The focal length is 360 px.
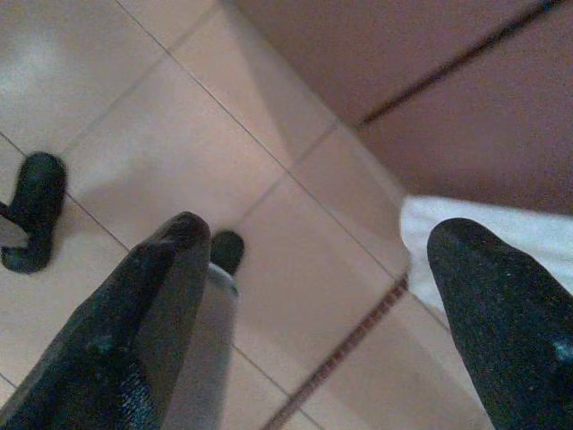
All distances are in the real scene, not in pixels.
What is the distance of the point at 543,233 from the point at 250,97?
19.05 inches

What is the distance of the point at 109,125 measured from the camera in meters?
0.605

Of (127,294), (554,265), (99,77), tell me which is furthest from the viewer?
(99,77)

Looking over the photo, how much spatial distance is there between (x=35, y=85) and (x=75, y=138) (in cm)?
10.5

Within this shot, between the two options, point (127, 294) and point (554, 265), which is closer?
point (127, 294)

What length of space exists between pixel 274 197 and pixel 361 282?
225mm

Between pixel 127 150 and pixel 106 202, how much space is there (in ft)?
0.317

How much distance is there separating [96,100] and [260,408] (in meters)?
0.613

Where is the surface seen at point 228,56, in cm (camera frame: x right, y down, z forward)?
(-10.2, -26.5, 62.4)

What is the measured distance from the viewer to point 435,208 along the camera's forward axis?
46.1cm

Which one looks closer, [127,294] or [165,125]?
[127,294]

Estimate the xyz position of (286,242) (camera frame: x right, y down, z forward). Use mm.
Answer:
(-1, 59, 650)

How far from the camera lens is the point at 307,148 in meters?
0.647

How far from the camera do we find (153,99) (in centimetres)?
61.3

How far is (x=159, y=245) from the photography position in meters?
0.073

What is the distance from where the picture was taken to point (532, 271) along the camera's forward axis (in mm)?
68

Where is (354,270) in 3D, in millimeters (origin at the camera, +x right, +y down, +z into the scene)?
(125, 112, 664)

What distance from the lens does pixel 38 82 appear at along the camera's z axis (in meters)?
0.590

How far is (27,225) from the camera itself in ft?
1.900

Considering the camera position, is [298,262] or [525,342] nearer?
[525,342]

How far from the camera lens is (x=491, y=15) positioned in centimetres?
25.3

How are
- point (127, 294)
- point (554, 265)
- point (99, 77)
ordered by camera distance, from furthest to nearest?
point (99, 77), point (554, 265), point (127, 294)

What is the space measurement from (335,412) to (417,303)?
25.7 cm
